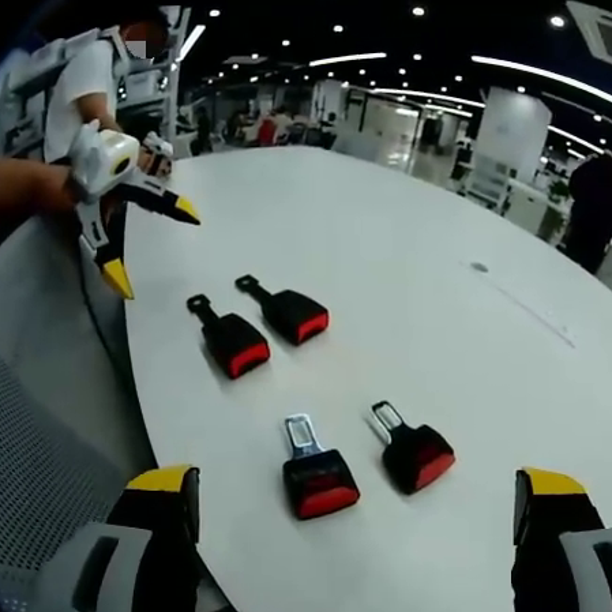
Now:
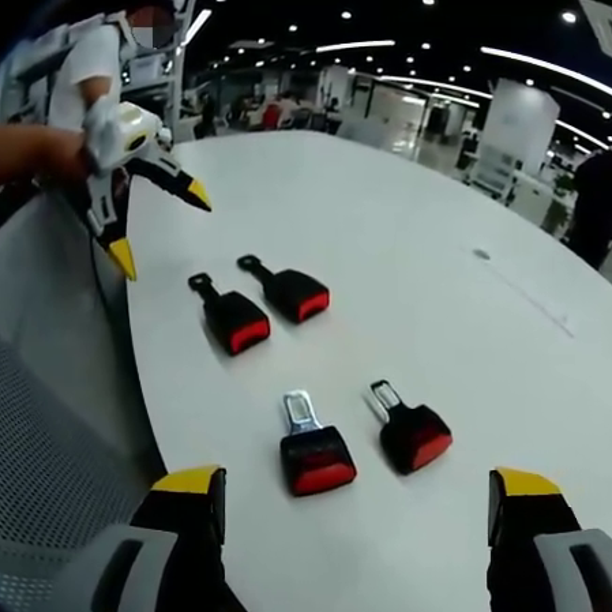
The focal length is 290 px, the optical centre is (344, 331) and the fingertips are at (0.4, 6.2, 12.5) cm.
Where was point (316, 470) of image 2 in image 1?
[320, 494]
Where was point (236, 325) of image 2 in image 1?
[235, 348]
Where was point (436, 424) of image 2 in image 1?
[439, 444]
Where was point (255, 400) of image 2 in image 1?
[257, 424]
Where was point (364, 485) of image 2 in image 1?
[368, 506]
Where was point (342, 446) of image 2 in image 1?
[345, 469]
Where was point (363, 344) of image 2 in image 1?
[363, 364]
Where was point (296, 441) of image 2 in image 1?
[299, 465]
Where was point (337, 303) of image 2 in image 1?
[335, 322]
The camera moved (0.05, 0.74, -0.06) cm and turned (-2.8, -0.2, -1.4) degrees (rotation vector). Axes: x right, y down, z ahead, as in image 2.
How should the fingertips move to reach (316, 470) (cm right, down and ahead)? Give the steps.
In image 1: (320, 494)
Lens distortion: too large to triangulate
Depth by eye ~ 19.2 cm
Right of the camera ~ -2.0 cm
Down from the camera ~ 10.1 cm
Offset = (right, down, depth) - fingertips = (-2.0, 10.1, 19.2) - (0.4, 6.2, 12.5) = (-2.4, 3.9, 6.7) cm
Is that point where the fingertips would close? no
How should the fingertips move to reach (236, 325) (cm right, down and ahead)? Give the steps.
In image 1: (235, 348)
Lens distortion: small
Without the rotation = (235, 348) rotated by (2.8, 0.2, 1.4) degrees = (236, 331)
Shift in y = 331 - 325 = 6 px, too small to triangulate
Depth by eye ~ 27.0 cm
Right of the camera ~ -10.6 cm
Down from the camera ~ -0.6 cm
Offset = (right, down, depth) - fingertips = (-10.6, -0.6, 27.0) - (0.4, 6.2, 12.5) = (-11.0, -6.8, 14.5) cm
Is that point where the fingertips would close? no
